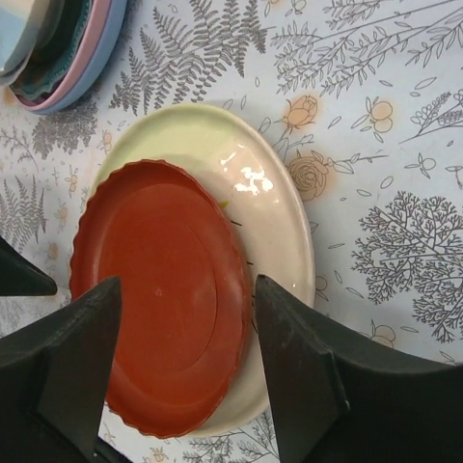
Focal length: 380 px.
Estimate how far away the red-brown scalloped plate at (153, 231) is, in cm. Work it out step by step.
Actual size ≈ 16.4 cm
Opposite edges: (122, 167), (205, 418)
Size in the image = sqrt((205 - 122)^2 + (418 - 167)^2) = 264 px
Depth = focal length * actual size / size in the image = 380 * 16.4 / 264 = 23.6 cm
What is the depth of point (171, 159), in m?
0.254
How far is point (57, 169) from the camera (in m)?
0.392
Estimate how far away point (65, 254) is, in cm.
38.1
